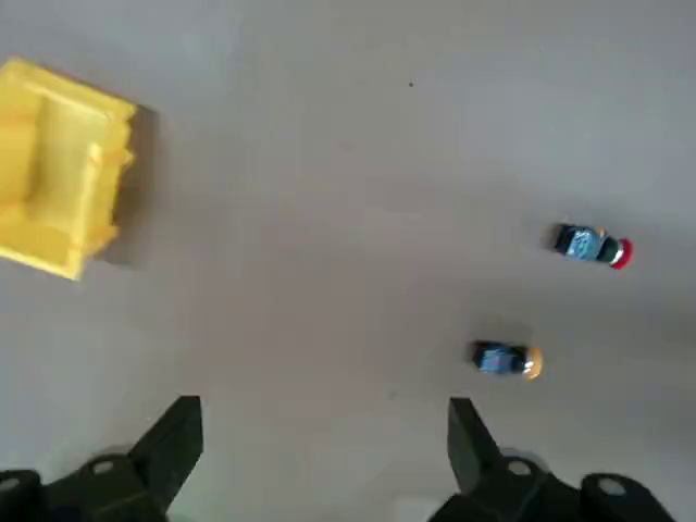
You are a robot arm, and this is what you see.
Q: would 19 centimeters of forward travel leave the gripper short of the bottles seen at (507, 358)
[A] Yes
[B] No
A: A
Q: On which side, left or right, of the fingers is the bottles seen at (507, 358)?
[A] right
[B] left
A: A
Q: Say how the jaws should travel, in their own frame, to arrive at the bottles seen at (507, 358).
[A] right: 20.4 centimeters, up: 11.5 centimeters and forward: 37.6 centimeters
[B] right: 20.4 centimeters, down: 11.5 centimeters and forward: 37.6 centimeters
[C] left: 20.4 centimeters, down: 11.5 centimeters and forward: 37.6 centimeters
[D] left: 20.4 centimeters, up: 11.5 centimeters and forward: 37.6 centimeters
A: B
